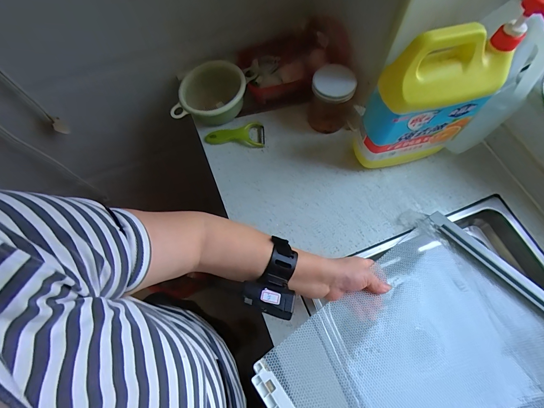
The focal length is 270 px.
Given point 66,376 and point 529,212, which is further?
point 529,212

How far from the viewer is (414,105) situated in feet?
1.29

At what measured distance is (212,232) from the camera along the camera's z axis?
1.117ft

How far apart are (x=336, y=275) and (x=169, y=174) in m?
0.69

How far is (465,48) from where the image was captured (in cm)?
35.7

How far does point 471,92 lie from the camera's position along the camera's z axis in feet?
1.29

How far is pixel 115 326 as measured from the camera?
0.626 ft

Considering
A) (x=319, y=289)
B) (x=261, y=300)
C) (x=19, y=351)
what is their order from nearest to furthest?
(x=19, y=351) < (x=261, y=300) < (x=319, y=289)

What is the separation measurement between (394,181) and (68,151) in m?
0.82

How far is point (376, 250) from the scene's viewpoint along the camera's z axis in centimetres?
50.7

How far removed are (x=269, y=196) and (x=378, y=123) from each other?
0.789 feet

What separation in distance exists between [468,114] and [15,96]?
0.80m

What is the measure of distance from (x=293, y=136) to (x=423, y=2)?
312mm

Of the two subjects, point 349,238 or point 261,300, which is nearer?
point 261,300

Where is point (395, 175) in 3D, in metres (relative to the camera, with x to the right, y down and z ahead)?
(0.255, -0.059, 0.562)

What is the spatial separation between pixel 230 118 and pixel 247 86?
79mm

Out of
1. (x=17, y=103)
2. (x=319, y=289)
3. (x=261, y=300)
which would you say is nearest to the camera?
(x=261, y=300)

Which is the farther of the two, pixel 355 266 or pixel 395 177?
pixel 395 177

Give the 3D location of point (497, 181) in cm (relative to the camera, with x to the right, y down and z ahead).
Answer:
(45.9, -4.6, 55.4)

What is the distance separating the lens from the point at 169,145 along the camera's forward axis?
80.9 cm

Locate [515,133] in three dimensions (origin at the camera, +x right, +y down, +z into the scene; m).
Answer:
(0.486, -0.140, 0.544)

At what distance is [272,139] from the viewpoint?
1.993 feet

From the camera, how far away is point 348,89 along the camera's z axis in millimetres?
511
